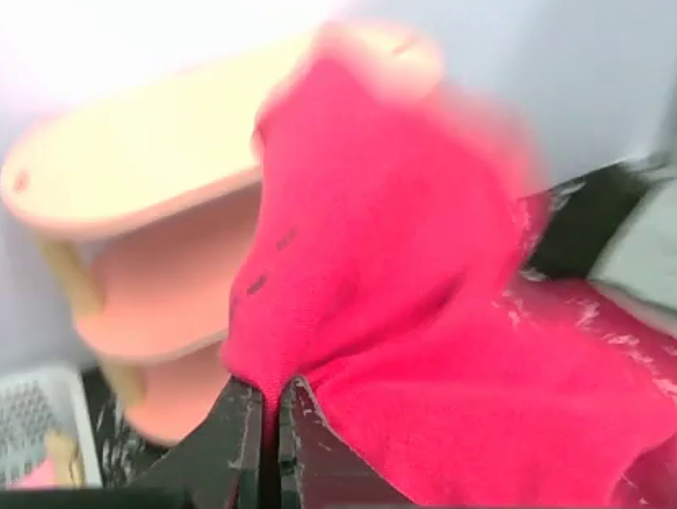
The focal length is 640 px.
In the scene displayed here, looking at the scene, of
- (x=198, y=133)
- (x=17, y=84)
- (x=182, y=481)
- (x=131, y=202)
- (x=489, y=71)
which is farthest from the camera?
(x=489, y=71)

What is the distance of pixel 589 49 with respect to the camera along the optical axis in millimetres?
847

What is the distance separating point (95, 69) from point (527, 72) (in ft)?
1.717

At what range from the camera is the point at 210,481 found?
7.8 cm

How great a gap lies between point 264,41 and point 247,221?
0.580ft

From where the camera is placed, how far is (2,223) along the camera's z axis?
62.3 cm

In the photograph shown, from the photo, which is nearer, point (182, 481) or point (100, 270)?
point (182, 481)

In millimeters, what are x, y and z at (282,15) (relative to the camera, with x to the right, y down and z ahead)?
(-55, -227, 621)

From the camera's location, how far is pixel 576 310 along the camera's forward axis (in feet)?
2.673

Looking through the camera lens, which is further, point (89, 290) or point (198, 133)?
point (89, 290)

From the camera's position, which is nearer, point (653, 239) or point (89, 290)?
point (89, 290)

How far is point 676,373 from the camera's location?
2.453ft

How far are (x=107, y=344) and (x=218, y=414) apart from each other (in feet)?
1.650

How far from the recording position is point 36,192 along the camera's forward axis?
0.462 meters

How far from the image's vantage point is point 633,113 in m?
0.978

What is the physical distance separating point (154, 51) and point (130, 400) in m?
0.372

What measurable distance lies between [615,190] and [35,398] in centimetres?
78.6

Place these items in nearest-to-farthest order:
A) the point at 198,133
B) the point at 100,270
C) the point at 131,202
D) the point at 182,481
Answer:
the point at 182,481
the point at 131,202
the point at 198,133
the point at 100,270

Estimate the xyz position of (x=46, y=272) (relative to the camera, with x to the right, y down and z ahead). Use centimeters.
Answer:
(-32.7, 2.0, 68.9)

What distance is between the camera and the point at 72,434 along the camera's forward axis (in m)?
0.643

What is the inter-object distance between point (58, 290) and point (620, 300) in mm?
686

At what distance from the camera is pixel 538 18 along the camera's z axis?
30.56 inches

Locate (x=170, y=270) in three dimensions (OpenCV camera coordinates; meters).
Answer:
(-0.167, 0.016, 0.622)
